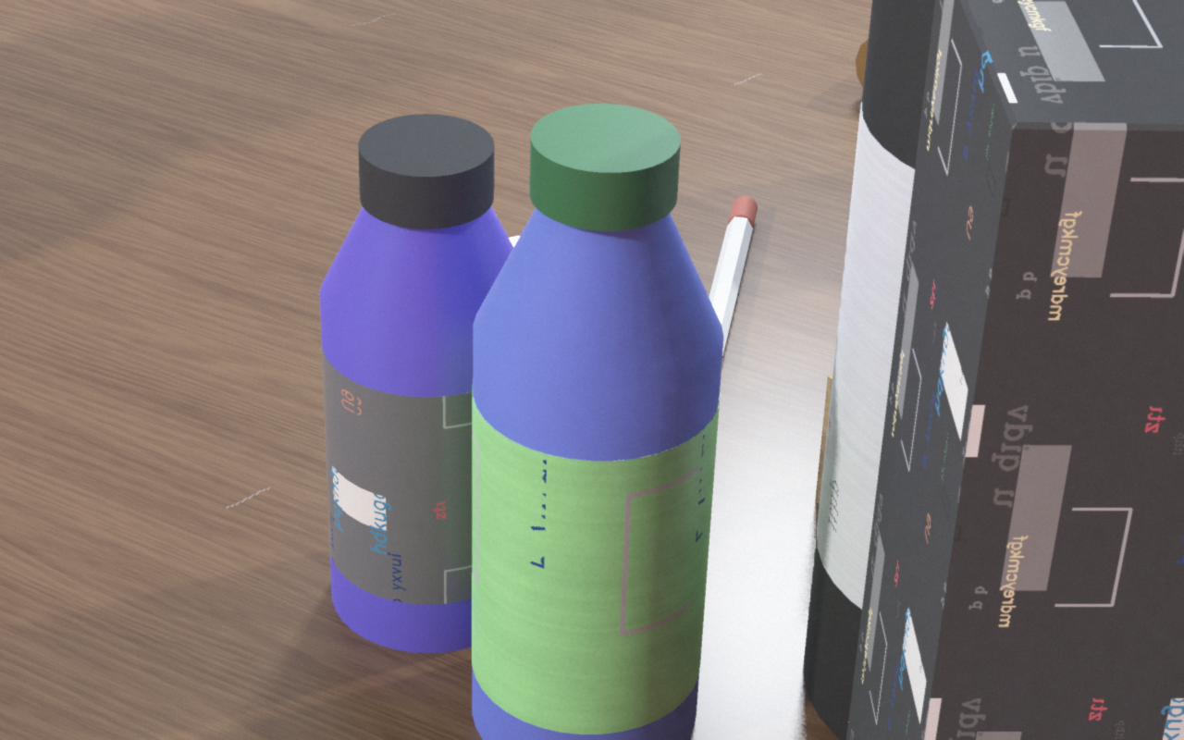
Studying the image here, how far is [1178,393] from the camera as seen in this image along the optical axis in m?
0.38

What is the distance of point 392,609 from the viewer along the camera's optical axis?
1.801 feet

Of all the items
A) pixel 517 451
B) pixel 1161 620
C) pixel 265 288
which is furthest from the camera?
pixel 265 288

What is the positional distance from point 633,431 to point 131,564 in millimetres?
172

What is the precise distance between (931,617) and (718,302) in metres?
0.28

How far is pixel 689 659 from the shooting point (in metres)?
0.52

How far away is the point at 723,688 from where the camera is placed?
0.55m

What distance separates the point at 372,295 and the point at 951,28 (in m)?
0.16

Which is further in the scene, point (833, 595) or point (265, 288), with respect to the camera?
point (265, 288)

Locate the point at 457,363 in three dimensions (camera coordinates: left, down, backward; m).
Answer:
(0.030, -0.002, -0.511)

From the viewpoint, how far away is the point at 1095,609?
401 mm

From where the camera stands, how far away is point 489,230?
0.51 meters

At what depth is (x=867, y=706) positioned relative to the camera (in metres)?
0.48

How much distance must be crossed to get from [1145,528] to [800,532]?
213mm

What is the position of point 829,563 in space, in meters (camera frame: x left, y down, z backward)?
(-0.054, 0.044, -0.519)

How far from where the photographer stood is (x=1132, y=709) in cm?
41.4

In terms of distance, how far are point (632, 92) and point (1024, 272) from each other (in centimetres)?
46.2

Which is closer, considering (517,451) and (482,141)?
(517,451)

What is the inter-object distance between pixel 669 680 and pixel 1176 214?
19.4 cm

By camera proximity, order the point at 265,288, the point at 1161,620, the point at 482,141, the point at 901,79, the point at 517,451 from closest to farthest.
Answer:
the point at 1161,620, the point at 901,79, the point at 517,451, the point at 482,141, the point at 265,288

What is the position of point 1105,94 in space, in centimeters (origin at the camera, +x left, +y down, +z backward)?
(-8.0, -4.3, -35.8)

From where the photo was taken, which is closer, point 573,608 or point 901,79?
point 901,79

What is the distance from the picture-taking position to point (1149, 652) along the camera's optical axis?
407 millimetres
